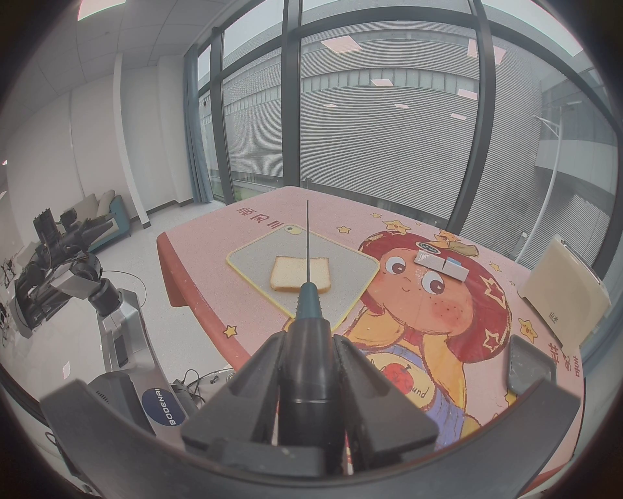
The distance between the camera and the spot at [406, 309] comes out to 23.5 cm.
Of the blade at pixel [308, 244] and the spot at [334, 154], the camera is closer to the blade at pixel [308, 244].
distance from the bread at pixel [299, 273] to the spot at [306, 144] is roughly 153.4 cm
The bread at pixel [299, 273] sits 28.5 cm from the camera.
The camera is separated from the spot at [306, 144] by 142.9 cm.
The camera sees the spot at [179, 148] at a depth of 212.4 cm.
